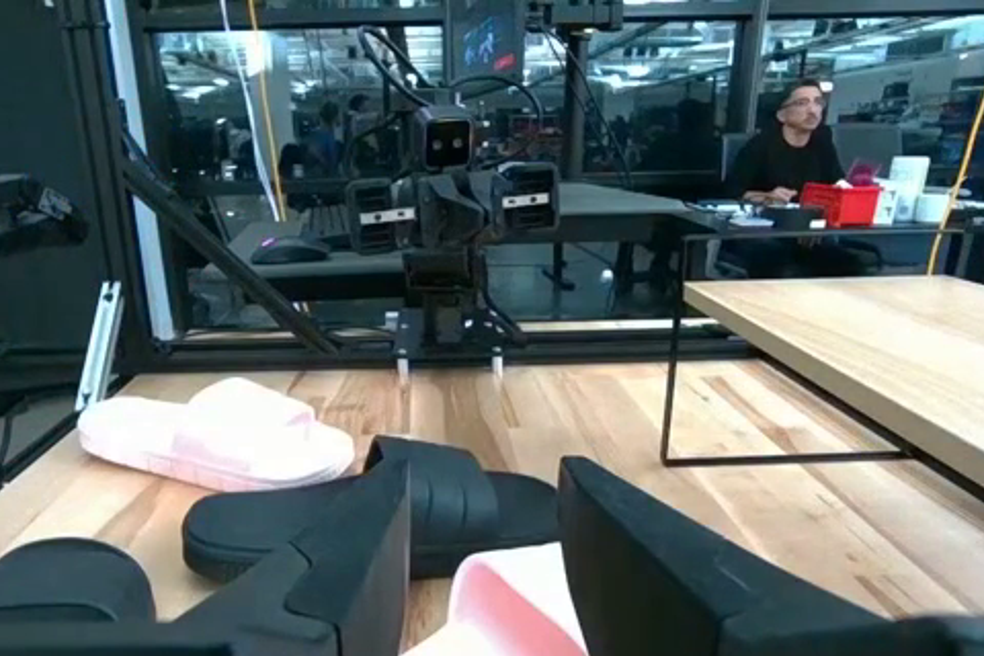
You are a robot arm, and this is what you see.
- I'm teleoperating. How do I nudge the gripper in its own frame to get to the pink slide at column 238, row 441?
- Left by 15.4 centimeters / down by 16.3 centimeters / forward by 34.1 centimeters.
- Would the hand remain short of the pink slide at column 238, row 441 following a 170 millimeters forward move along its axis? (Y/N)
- Y.
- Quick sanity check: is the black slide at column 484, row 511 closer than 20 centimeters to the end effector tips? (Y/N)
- N.
